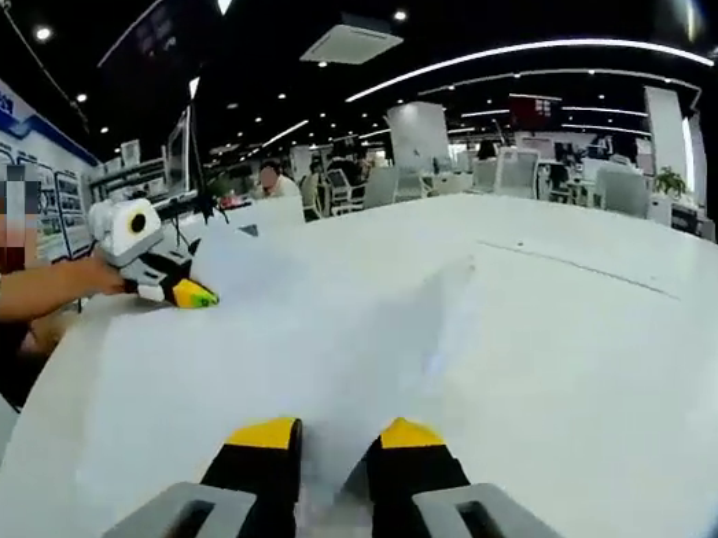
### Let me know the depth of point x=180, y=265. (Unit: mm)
Approximately 288mm.

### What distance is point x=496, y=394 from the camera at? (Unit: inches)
Somewhere near 4.9in.

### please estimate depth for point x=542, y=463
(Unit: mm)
Roughly 80mm from the viewpoint.

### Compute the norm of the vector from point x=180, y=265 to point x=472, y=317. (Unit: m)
Roughly 0.305m.

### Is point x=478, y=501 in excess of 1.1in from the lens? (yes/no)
yes

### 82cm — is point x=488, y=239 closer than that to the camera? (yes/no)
yes

